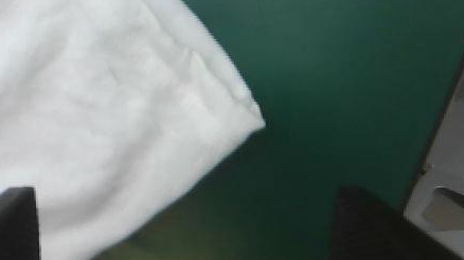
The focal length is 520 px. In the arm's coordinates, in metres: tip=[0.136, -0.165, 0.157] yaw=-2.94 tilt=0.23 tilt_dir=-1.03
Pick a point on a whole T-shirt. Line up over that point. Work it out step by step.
Whole T-shirt: pixel (24, 53)
Going straight down, the gripper lands at: (203, 142)
Error right in the image ≈ -0.064 m
Error up in the image ≈ 0.035 m
Image right, in the arm's axes = (cos(yaw), sin(yaw)) = (cos(-2.94), sin(-2.94)) = (-0.980, -0.200)
Image up, in the arm's axes = (-sin(yaw), cos(yaw)) = (0.200, -0.980)
Move = error right · image right + error up · image up = -0.064 · (-0.980, -0.200) + 0.035 · (0.200, -0.980) = (0.070, -0.022) m
New position = tip + move = (0.136, -0.165) + (0.070, -0.022) = (0.206, -0.187) m
Length of the move = √(0.070² + (-0.022)²) = 0.073 m
Lined up already (within 0.02 m)? 0.073 ≥ 0.02, so no
